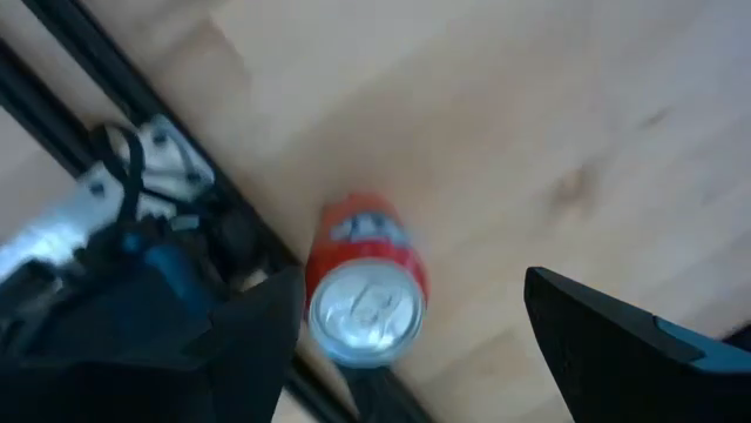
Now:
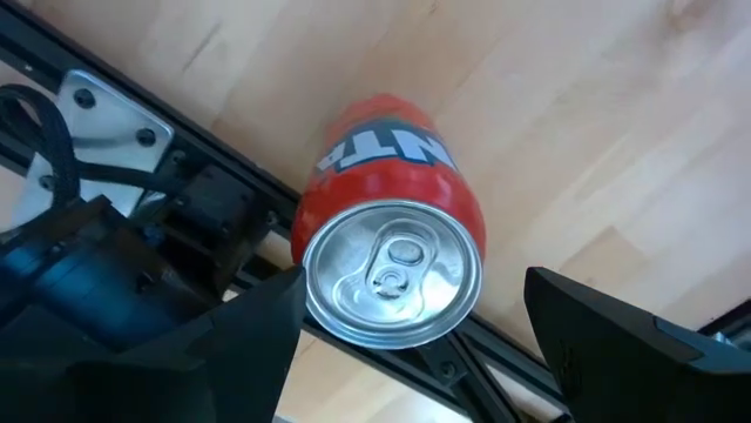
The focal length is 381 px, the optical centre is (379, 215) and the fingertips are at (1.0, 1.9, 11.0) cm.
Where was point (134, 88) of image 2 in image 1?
[194, 141]
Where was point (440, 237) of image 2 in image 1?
[403, 293]
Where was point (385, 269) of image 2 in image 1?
[364, 307]
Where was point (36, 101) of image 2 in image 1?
[130, 138]
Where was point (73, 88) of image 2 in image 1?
[153, 129]
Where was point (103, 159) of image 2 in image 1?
[156, 185]
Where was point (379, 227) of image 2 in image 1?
[366, 281]
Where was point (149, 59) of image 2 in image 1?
[213, 126]
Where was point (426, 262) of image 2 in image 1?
[391, 306]
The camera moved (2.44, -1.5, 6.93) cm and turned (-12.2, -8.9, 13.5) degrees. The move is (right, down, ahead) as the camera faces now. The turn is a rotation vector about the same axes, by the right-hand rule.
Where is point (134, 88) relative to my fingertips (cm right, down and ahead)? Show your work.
Match in image 1: (194, 141)
Lens distortion: small
Without the rotation = (194, 141) rotated by (12.2, 8.9, -13.5) degrees = (234, 100)
Shift in x = 234 − 134 = 100 px
Pixels from centre = 234 − 379 = -145 px
Depth = (focal length × move right − pixels from centre × move ahead) / shift = (381 × 2.44 − (-145) × 6.93) / 100 = (929.64 − (-1004.85)) / 100 = 1934.49 / 100 = 19.3 cm
Right of the camera ≈ -12.6 cm
Down from the camera ≈ -6.5 cm
From the fingertips = (right, down, depth) − fingertips = (-12.6, -6.5, 19.3) − (1.0, 1.9, 11.0) = (-13.6, -8.4, 8.3) cm
Between the fingers? no
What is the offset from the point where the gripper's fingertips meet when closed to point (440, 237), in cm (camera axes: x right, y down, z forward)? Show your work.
Match in image 1: (403, 293)
Lens distortion: small
Without the rotation = (403, 293) rotated by (12.2, 8.9, -13.5) degrees = (470, 198)
Shift in y = 198 − 237 = -39 px
Pixels from centre = 198 − 215 = -17 px
Depth = (focal length × move down − pixels from centre × move ahead) / shift = (381 × (-1.5) − (-17) × 6.93) / (-39) = (-571.5 − (-117.81)) / (-39) = -453.69 / (-39) = 11.6 cm
Right of the camera = (x − centre x) × depth / focal length = (440 − 379) × 11.6 / 381 = 1.9 cm
Down from the camera = (y − centre y) × depth / focal length = (237 − 215) × 11.6 / 381 = 0.7 cm
From the fingertips = (right, down, depth) − fingertips = (1.9, 0.7, 11.6) − (1.0, 1.9, 11.0) = (0.9, -1.2, 0.6) cm
Between the fingers? maybe
